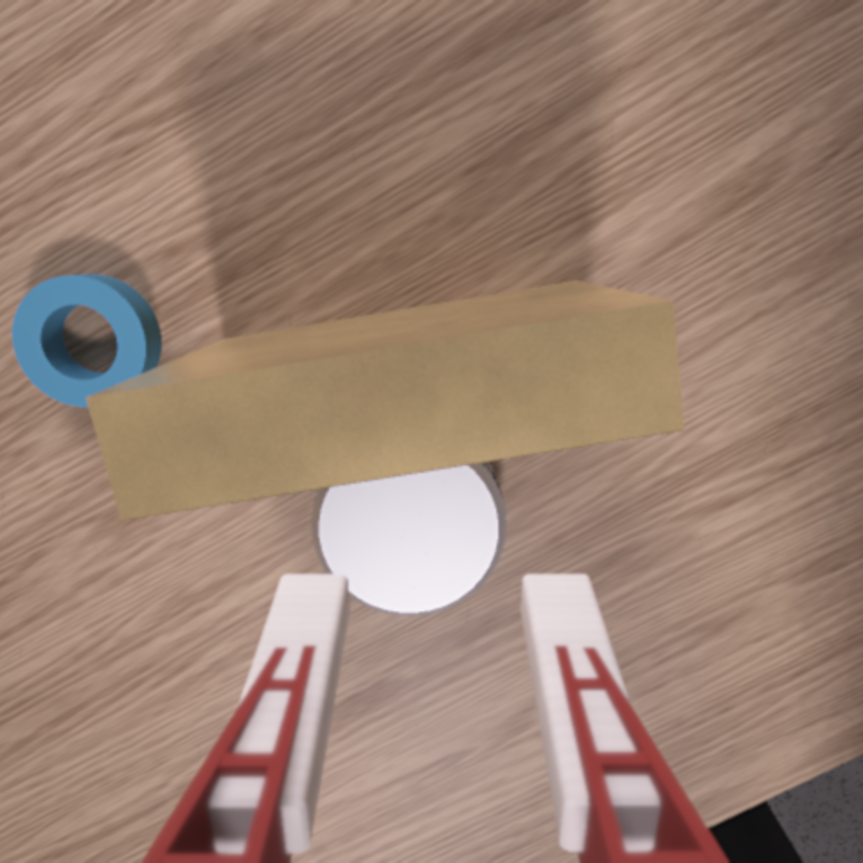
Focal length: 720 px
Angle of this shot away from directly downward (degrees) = 14
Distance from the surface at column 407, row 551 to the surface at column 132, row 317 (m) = 0.15
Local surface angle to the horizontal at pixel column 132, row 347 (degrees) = 0
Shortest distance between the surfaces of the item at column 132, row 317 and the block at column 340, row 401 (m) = 0.03
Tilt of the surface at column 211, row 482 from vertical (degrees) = 90
